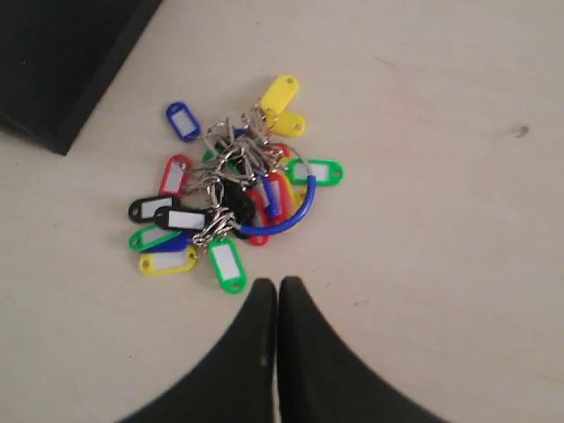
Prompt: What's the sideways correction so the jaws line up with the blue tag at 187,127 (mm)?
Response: 82 mm left

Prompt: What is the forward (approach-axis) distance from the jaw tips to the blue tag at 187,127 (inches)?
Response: 11.7 in

